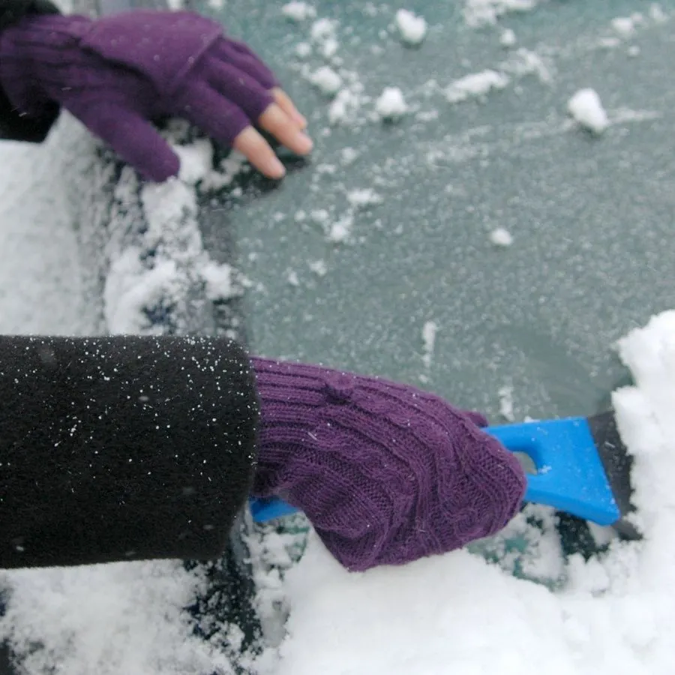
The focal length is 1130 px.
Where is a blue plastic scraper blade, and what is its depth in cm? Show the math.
Position in the image: (563, 466)
Edges: (521, 424), (616, 520)
Apparent size = sqrt((616 - 521)**2 + (520 - 424)**2) = 135 px
Real size ~ 8.5 cm
Distance from the camera = focal length * real size / apparent size = 1130 * 8.5 / 135 = 71.1 cm
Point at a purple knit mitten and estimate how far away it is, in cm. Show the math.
Position in the image: (380, 464)
Edges: (261, 412), (511, 516)
Apparent size = sqrt((511 - 261)**2 + (516 - 412)**2) = 271 px
Real size ~ 16.0 cm
Distance from the camera = focal length * real size / apparent size = 1130 * 16.0 / 271 = 66.7 cm
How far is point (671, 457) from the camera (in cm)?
71.8
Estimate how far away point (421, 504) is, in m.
0.674
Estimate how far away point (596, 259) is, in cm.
80.3
